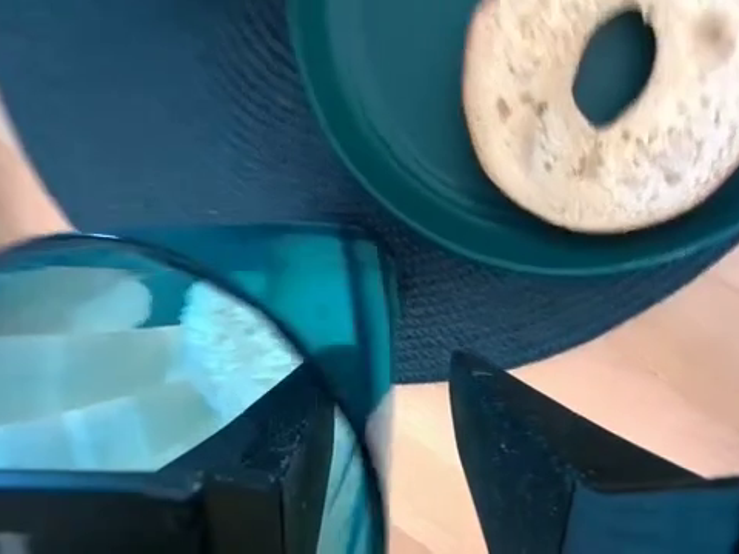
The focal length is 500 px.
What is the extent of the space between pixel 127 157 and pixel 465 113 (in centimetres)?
15.8

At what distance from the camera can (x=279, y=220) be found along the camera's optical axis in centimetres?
22.7

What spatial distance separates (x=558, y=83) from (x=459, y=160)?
0.140ft

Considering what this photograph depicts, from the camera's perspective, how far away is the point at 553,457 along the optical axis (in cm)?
6.3

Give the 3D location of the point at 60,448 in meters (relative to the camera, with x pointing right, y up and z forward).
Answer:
(-0.068, -0.038, 0.106)

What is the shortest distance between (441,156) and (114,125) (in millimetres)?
154

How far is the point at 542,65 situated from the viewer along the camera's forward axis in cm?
17.9

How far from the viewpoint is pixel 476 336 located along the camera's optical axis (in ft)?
0.743

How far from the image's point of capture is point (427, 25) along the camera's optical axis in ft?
0.637

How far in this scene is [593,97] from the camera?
18.1cm

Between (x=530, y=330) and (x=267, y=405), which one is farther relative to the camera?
(x=530, y=330)

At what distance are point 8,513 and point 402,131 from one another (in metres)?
0.186

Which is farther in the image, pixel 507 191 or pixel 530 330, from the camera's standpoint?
pixel 530 330

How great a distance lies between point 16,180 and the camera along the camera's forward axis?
250 mm

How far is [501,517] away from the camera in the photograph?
0.261 feet

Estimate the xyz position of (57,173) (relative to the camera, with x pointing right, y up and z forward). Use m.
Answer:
(-0.157, 0.052, 0.241)

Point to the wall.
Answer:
[364,354]

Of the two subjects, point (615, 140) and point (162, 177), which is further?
point (162, 177)
